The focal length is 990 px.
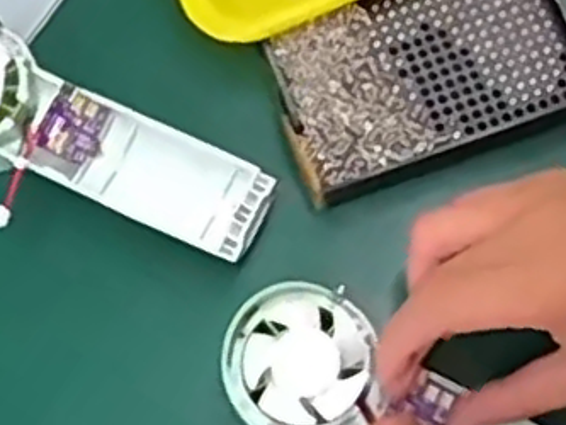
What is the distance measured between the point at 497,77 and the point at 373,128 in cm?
6.3

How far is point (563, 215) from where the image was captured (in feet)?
1.16

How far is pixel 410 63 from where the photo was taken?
0.45 metres

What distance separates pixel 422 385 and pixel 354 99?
0.13 m

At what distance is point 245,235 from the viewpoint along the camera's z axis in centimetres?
42.8

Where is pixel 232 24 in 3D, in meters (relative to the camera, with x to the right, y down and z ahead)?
(-0.023, -0.086, 0.455)

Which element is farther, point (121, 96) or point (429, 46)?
point (121, 96)

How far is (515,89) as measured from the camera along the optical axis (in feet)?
1.47

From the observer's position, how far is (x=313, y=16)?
0.46 m

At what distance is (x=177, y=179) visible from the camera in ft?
1.43

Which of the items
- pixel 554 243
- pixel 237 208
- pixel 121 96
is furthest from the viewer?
pixel 121 96

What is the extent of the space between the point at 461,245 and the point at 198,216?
0.382ft

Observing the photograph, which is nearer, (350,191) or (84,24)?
(350,191)

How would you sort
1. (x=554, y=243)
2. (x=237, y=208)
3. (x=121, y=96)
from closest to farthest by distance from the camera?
(x=554, y=243)
(x=237, y=208)
(x=121, y=96)

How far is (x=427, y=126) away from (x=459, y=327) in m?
0.12

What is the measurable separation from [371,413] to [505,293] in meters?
0.09

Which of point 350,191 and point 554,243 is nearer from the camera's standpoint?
point 554,243

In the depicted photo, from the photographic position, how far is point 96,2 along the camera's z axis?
1.690 feet

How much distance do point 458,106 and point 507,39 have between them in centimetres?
4.1

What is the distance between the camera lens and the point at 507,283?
345 mm

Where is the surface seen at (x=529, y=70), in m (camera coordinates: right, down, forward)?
(0.113, -0.065, 0.451)

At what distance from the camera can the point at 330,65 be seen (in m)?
0.46

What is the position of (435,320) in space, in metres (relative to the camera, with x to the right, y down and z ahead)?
(0.056, 0.040, 0.362)
